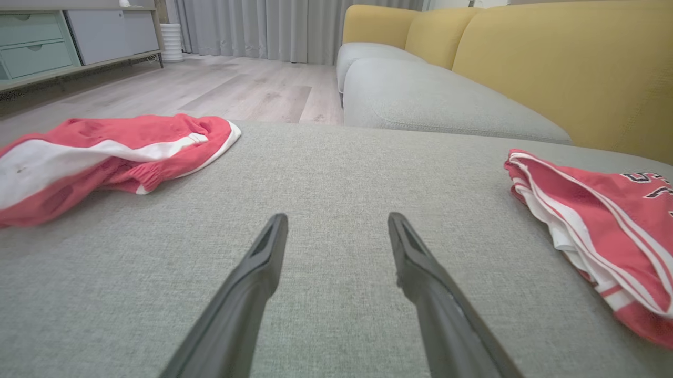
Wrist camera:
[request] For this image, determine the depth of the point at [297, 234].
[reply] That's 20.2 centimetres.
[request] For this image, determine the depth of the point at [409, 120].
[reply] That's 62.0 centimetres.
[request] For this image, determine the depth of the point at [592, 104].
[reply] That's 65.3 centimetres.
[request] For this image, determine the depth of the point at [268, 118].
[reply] That's 151.7 centimetres.
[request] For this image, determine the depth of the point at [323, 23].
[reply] That's 318.5 centimetres.
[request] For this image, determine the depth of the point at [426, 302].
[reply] That's 7.5 centimetres.
